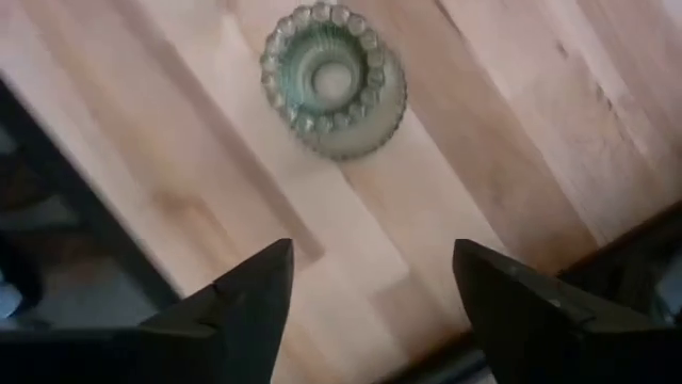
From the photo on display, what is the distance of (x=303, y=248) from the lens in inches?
8.40

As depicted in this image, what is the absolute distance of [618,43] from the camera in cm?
17.8

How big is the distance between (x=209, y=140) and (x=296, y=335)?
136 millimetres

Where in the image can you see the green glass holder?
(333, 79)

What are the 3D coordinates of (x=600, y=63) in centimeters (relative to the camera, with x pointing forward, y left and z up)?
(18.0, -13.4, 6.9)

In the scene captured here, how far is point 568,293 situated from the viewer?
6.9 centimetres

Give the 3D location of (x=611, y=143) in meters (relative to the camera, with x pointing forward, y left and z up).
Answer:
(0.188, -0.145, 0.028)

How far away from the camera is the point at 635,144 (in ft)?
0.611

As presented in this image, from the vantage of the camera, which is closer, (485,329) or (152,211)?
(485,329)

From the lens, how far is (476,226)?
203 mm

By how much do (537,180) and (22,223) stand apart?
1.056 feet

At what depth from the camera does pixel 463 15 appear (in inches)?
7.17

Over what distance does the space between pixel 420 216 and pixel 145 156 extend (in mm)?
172

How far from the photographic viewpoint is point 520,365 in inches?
2.88

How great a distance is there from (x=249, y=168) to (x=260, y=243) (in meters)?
0.048

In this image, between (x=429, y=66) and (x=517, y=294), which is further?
(x=429, y=66)

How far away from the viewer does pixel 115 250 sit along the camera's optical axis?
0.220 meters
